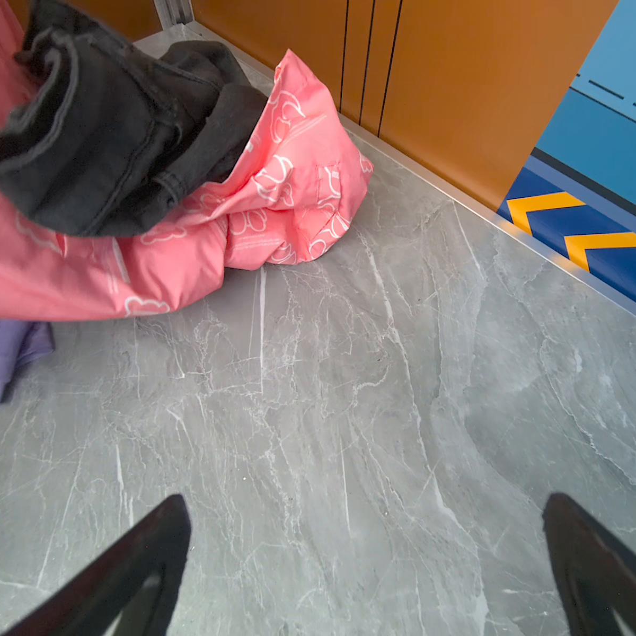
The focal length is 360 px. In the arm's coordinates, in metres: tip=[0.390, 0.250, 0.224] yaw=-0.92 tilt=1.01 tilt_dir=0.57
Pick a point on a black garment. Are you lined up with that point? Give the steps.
Black garment: at (132, 126)
Where the gripper would land if lowered straight down: (329, 528)
Error right in the picture ≈ -0.141 m
Error up in the picture ≈ 0.206 m
Picture right, in the arm's axes = (cos(yaw), sin(yaw)) = (cos(-0.92), sin(-0.92)) = (0.606, -0.796)
Picture up, in the arm's axes = (-sin(yaw), cos(yaw)) = (0.796, 0.606)
Move = error right × picture right + error up × picture up = -0.141 × (0.606, -0.796) + 0.206 × (0.796, 0.606) = (0.079, 0.237) m
Target = tip + move = (0.390, 0.250) + (0.079, 0.237) = (0.469, 0.487) m
Length of the move = √(0.079² + 0.237²) = 0.250 m
Lined up (within 0.02 m)? 0.250 ≥ 0.02, so no
